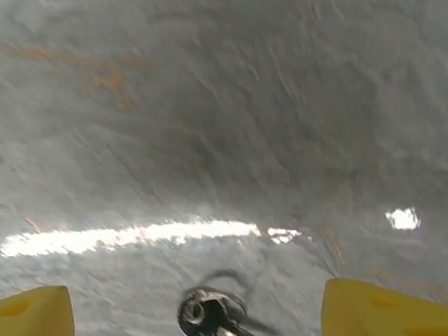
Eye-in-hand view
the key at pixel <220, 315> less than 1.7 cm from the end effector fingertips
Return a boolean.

false

